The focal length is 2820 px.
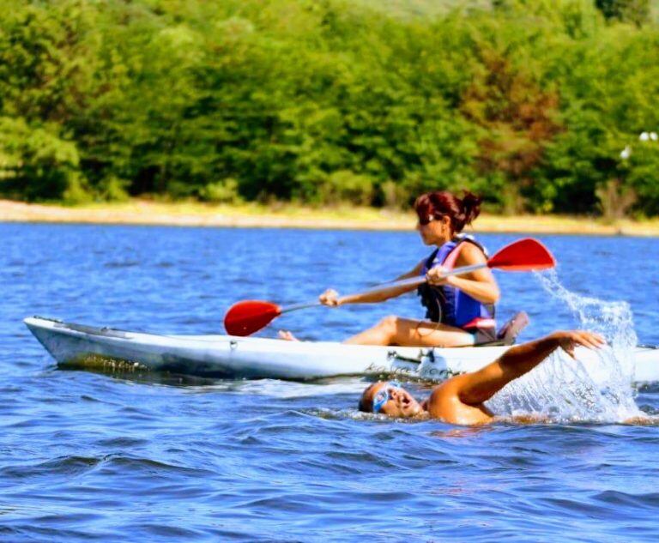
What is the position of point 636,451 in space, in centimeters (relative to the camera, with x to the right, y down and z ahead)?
(152, 89, 1399)

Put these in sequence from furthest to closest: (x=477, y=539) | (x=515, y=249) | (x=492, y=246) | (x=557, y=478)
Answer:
(x=492, y=246)
(x=515, y=249)
(x=557, y=478)
(x=477, y=539)

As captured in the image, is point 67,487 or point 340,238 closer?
point 67,487

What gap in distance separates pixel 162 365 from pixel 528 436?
19.1 feet

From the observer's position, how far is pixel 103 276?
41844 millimetres

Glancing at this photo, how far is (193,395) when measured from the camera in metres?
18.3

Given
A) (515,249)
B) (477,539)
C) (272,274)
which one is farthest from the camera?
(272,274)

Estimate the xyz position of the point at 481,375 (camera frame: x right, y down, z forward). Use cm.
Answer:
(74, 50, 1370)

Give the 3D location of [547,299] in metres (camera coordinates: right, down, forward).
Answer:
(2.85, 0.37, 36.97)

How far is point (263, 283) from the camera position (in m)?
40.7

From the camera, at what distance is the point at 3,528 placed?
1050 cm

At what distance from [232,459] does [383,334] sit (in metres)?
6.34

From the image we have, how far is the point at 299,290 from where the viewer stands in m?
38.2

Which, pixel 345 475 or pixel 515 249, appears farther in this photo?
pixel 515 249

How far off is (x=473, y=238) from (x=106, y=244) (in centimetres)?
4483

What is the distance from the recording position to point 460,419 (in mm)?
14859

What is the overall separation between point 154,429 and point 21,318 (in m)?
13.4

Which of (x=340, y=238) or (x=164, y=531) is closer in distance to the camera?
(x=164, y=531)

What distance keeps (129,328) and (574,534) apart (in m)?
16.7

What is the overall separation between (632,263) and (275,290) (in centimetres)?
1899

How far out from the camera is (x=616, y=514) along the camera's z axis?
11.3 m

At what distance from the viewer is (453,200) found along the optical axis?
57.8ft

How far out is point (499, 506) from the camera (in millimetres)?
11437
